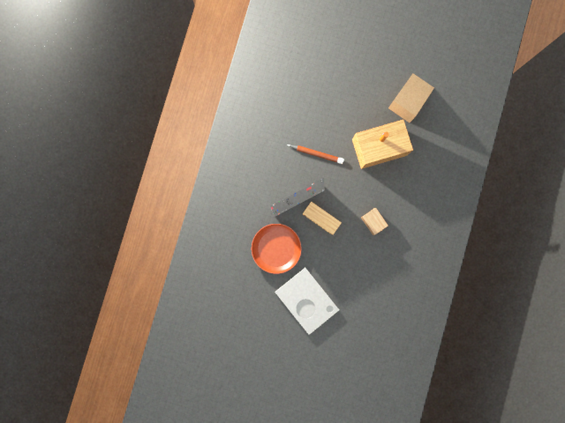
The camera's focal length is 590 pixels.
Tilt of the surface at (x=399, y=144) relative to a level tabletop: 0°
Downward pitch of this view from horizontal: 86°
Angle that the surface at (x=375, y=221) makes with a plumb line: 90°
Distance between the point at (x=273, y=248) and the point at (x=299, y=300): 114mm
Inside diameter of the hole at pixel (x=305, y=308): 38mm
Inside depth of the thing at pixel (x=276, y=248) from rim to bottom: 12mm
